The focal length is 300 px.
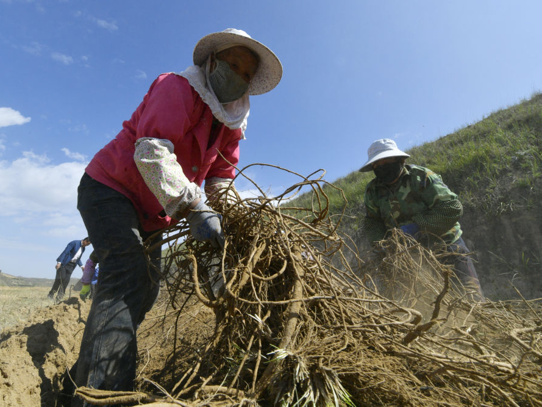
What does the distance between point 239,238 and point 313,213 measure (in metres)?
0.42

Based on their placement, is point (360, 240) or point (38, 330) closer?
point (38, 330)

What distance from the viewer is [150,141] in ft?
4.03

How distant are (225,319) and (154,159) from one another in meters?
0.72

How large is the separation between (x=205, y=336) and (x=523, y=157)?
624cm

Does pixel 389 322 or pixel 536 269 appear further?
pixel 536 269

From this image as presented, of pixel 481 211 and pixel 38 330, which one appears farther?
pixel 481 211

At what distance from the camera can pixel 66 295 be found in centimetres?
1033

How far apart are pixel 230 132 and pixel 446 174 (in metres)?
5.80

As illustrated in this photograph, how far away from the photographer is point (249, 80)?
169cm

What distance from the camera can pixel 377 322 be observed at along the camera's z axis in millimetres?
1213

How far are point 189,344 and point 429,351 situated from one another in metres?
1.18

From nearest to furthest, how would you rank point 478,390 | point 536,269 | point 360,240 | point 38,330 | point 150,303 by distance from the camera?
point 478,390, point 150,303, point 38,330, point 536,269, point 360,240

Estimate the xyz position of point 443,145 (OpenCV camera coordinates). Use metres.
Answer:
(4.42, -1.48, 7.44)

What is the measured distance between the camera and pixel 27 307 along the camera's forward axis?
5603mm

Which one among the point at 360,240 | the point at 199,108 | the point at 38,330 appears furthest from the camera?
the point at 360,240

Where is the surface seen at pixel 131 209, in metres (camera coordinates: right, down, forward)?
(-0.64, 0.03, 1.42)

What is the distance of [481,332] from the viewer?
173 centimetres

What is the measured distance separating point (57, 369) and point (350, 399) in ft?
5.60

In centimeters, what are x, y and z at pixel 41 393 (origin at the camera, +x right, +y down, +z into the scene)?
(-114, 95, 154)

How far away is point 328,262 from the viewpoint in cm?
159

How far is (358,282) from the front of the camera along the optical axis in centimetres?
146

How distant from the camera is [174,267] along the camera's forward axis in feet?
6.11
